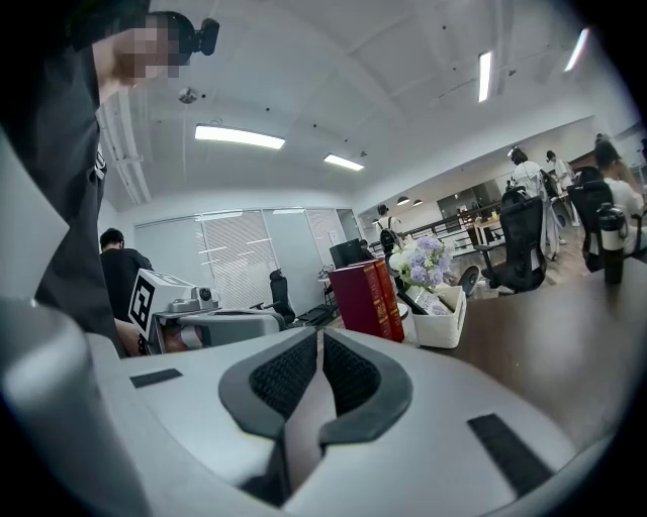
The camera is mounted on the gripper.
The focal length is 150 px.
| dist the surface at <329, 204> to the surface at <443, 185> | 3.41 m |
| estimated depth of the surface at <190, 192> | 2.06 m |
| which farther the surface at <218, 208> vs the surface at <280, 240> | The surface at <280, 240> |
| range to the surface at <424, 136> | 2.92 m |
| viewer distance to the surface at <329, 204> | 4.19 m |
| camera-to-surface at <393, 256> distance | 0.52 m |
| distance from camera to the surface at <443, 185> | 3.46 m |
